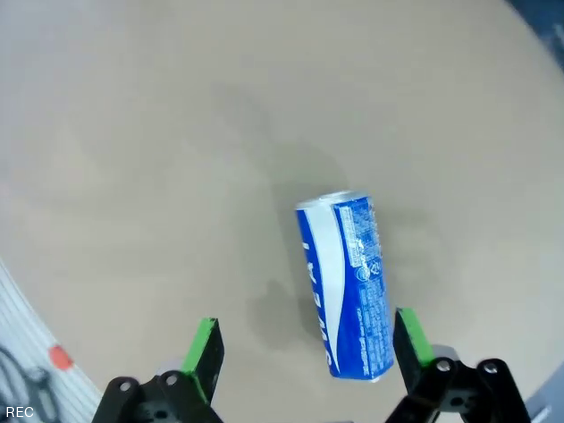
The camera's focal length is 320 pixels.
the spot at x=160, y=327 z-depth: 0.248 m
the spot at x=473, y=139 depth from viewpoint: 0.216 m
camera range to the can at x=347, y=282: 0.187 m
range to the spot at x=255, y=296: 0.239 m
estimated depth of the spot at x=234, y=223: 0.236 m
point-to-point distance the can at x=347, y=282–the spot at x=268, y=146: 0.111 m
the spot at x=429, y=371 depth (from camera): 0.086 m
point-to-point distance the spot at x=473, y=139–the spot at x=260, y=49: 0.178 m
